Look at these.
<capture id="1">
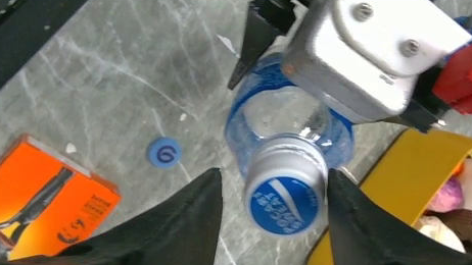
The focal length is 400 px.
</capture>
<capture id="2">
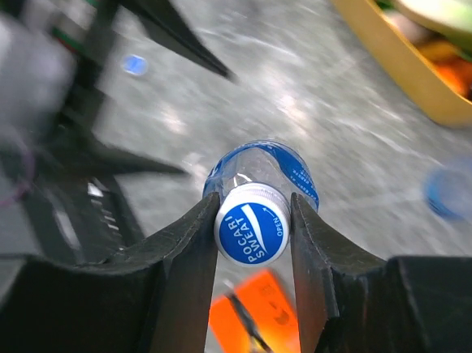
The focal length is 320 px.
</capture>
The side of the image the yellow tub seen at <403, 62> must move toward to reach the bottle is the left.
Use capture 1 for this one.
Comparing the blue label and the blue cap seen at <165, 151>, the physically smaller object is the blue label.
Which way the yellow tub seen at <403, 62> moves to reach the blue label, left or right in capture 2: left.
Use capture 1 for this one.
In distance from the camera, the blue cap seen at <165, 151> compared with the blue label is farther.
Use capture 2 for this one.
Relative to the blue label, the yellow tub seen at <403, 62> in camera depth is farther.
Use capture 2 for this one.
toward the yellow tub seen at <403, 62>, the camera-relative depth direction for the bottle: farther
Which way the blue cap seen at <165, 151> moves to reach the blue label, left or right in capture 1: right.
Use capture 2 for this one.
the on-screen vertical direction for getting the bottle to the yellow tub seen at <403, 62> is up
